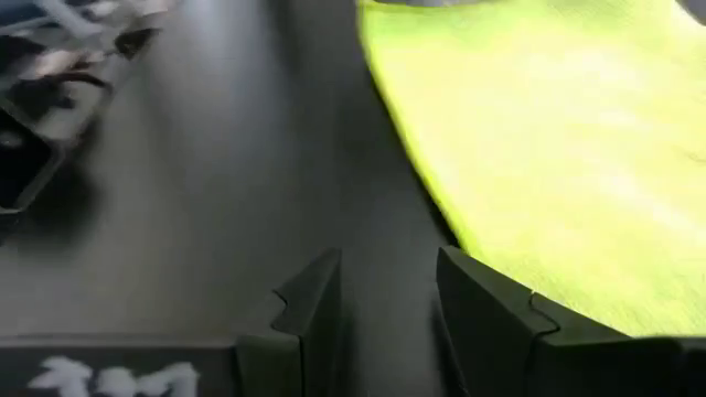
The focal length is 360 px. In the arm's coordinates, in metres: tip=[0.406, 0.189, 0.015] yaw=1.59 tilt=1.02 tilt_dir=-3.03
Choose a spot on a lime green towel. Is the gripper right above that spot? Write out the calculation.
Lime green towel: at (543, 89)
Where the gripper would land: (393, 290)
Offset right in the image ≈ 0.077 m
Offset up in the image ≈ 0.090 m
Image right, in the arm's axes = (cos(yaw), sin(yaw)) = (cos(1.59), sin(1.59)) = (-0.019, 1.000)
Image up, in the arm's axes = (-sin(yaw), cos(yaw)) = (-1.000, -0.019)
Move = offset right × image right + offset up × image up = 0.077 × (-0.019, 1.000) + 0.090 × (-1.000, -0.019) = (-0.091, 0.075) m
New position = tip + move = (0.406, 0.189) + (-0.091, 0.075) = (0.315, 0.264) m
Distance to move = √((-0.091)² + 0.075²) = 0.118 m
Lined up (within 0.02 m)? 0.118 ≥ 0.02, so no
